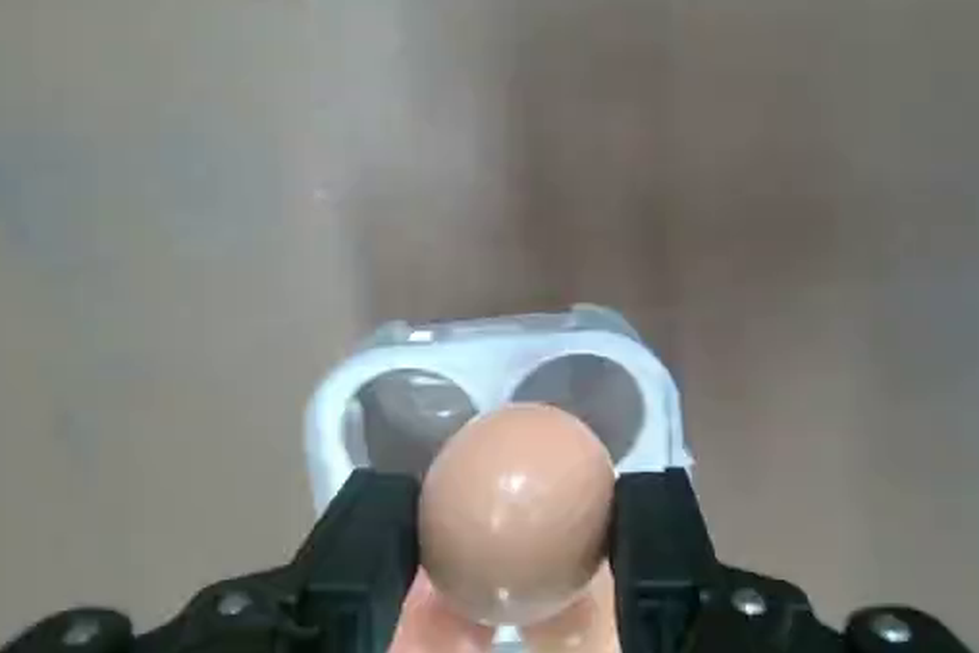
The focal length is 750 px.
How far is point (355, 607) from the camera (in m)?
0.10
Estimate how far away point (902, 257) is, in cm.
24.0
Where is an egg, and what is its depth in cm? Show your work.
Position in the image: (515, 497)
Opposite edges: (506, 623), (523, 406)
Span in pixels = √((523 − 506)² + (623 − 406)²) = 218 px
Real span ≈ 3.7 cm
Distance = focal length × real span / span in pixels = 750 × 3.7 / 218 = 12.7 cm
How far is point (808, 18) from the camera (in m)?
0.22
